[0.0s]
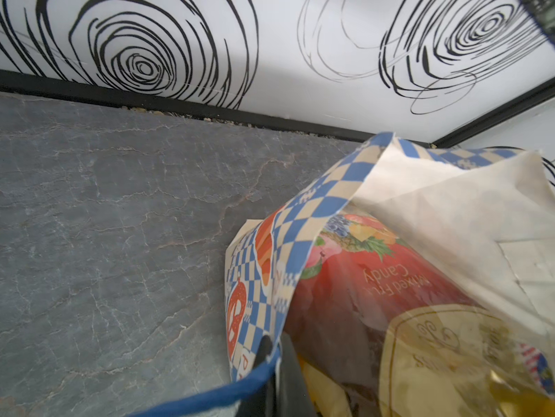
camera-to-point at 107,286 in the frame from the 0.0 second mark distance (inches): 9.7
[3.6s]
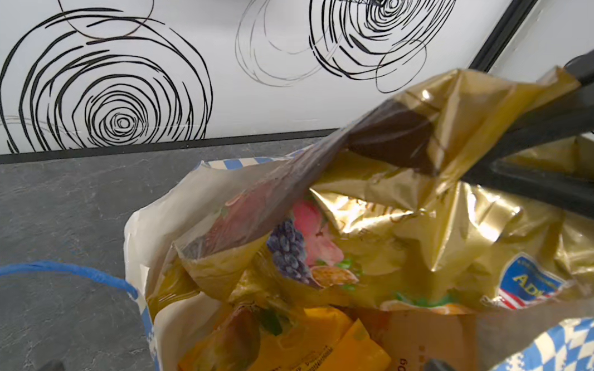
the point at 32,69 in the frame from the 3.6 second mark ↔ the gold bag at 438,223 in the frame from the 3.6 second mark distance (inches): 20.4
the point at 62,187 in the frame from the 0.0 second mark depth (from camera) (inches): 9.9
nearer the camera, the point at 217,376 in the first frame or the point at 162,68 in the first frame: point at 217,376 in the first frame
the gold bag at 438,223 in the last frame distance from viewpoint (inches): 8.0
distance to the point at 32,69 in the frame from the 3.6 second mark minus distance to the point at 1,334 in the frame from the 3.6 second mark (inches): 4.2
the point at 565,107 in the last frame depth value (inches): 6.6
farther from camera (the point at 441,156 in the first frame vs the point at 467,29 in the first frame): point at 467,29 in the first frame
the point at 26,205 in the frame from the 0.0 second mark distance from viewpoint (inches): 9.2
